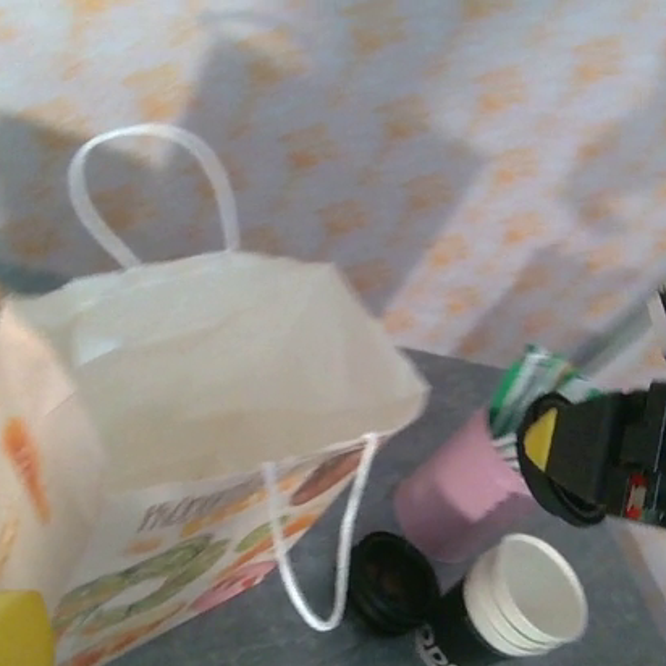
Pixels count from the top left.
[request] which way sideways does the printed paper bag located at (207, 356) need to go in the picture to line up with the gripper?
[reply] right
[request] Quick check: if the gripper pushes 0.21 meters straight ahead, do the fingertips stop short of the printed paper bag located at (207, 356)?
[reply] Yes
